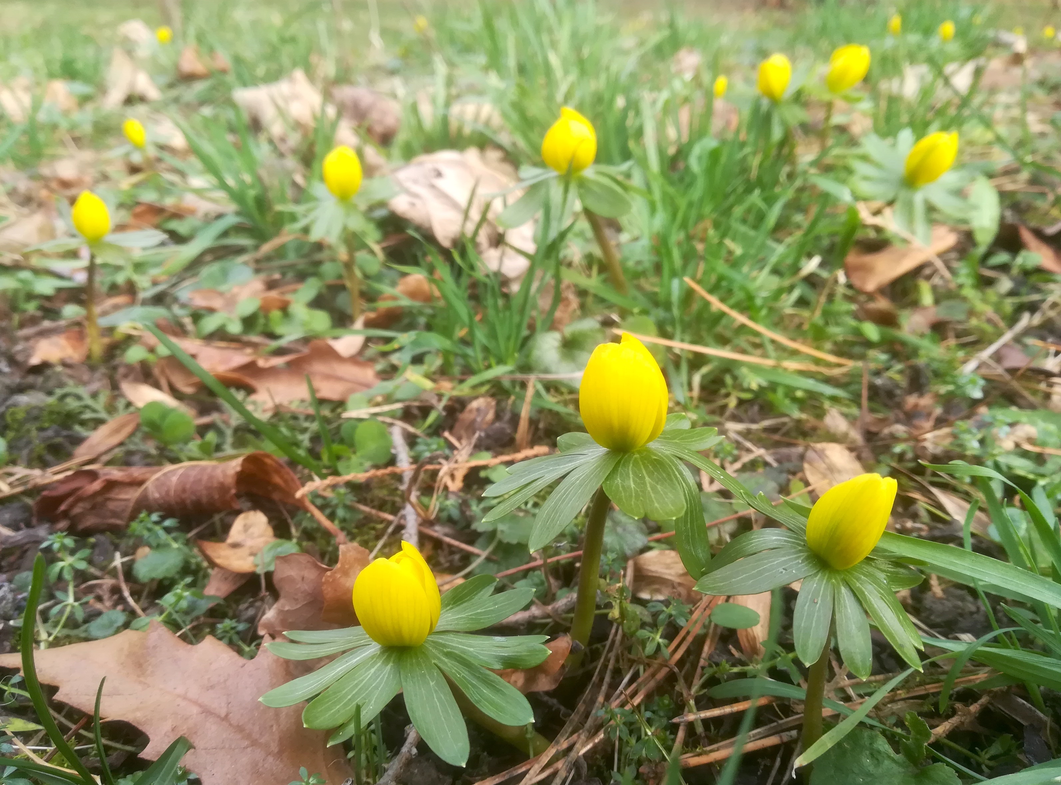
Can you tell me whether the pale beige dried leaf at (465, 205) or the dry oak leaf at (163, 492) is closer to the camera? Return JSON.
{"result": "dry oak leaf"}
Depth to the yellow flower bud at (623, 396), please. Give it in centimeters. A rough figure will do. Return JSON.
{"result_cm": 12}
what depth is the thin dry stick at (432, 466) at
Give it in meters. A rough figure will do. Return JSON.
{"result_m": 0.19}
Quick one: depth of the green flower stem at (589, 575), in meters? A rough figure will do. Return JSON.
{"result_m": 0.14}
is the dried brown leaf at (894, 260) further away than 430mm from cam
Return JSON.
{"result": false}
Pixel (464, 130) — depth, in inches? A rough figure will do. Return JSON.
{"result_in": 14}
